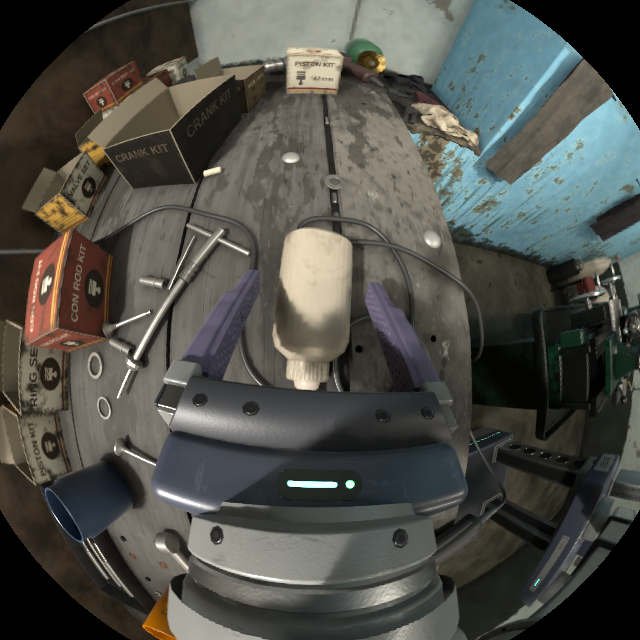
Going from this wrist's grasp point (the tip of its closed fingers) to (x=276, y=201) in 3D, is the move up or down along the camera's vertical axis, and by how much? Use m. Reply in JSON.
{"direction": "up", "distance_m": 0.111}

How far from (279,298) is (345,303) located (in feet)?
0.165

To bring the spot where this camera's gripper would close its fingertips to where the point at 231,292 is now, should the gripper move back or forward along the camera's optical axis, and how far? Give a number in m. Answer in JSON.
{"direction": "back", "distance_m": 0.042}

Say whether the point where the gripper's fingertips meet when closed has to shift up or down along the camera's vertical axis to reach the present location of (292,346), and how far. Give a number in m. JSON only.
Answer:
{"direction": "down", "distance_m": 0.045}

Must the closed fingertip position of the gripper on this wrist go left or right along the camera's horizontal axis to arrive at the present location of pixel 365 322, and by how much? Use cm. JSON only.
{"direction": "right", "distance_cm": 4.8}

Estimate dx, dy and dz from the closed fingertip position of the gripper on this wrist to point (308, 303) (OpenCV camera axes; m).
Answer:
(-0.004, 0.014, -0.008)

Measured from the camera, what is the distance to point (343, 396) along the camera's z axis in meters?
0.063

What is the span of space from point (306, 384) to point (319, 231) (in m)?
0.120

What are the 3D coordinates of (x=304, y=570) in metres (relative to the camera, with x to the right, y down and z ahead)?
(-0.002, 0.037, 0.018)

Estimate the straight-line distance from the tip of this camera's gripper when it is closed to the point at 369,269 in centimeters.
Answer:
8.5

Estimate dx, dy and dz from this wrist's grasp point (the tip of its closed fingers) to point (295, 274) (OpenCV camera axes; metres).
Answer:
(-0.014, -0.007, -0.004)

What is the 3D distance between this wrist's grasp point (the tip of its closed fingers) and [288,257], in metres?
0.031

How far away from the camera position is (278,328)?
160 millimetres

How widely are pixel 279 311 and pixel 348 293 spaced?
5.6 cm

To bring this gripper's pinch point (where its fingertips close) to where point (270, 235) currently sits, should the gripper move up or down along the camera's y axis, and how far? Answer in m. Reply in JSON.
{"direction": "up", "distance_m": 0.063}

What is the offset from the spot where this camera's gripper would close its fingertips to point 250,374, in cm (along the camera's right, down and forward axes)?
(-5.7, 7.5, 2.3)

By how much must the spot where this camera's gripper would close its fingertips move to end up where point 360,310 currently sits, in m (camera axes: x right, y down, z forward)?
(0.044, 0.017, 0.050)

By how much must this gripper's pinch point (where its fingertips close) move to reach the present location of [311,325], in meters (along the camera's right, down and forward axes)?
(-0.001, 0.030, -0.011)

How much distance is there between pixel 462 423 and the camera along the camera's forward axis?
0.669 ft

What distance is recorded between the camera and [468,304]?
113.1 cm
